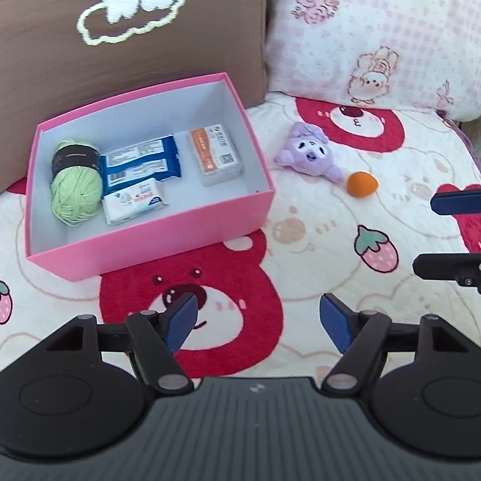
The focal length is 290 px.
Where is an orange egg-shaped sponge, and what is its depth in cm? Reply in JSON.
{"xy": [363, 184], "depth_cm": 41.0}
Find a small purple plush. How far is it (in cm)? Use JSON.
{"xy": [307, 153], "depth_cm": 41.3}
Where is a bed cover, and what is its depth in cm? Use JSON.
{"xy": [258, 286], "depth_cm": 36.5}
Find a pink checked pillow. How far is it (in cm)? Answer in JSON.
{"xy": [440, 52], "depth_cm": 40.6}
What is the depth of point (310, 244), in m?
0.397
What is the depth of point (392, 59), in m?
0.424
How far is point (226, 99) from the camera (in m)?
0.387
